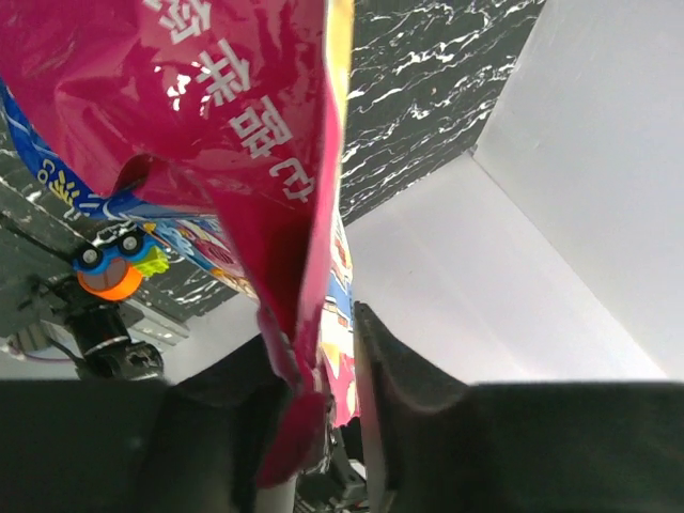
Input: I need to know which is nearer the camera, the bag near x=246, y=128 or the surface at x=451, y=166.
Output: the bag near x=246, y=128
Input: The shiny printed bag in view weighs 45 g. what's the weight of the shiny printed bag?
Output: 45 g
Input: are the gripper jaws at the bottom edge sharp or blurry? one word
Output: Blurry
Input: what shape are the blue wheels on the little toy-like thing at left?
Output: They're round, with dark centers.
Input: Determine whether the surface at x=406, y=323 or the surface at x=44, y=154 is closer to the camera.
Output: the surface at x=44, y=154
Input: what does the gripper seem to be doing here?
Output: It seems to be gripping or picking up a shiny printed bag by one end.
